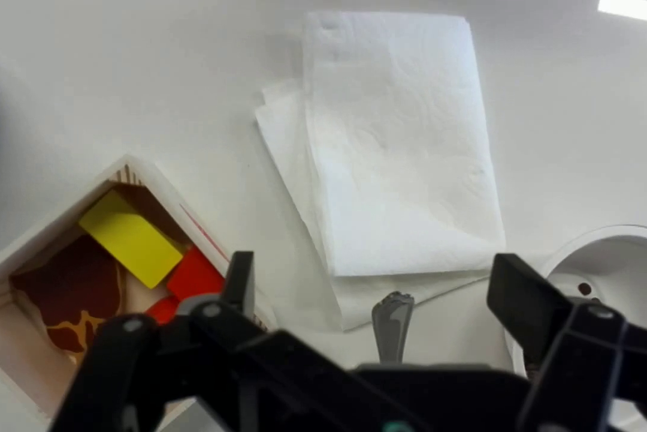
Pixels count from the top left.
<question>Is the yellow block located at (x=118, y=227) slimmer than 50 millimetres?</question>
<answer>Yes.</answer>
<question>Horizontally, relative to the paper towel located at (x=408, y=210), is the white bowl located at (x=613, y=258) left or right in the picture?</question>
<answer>Right.</answer>
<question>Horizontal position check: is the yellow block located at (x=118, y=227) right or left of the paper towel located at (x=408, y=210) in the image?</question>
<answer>Left.</answer>
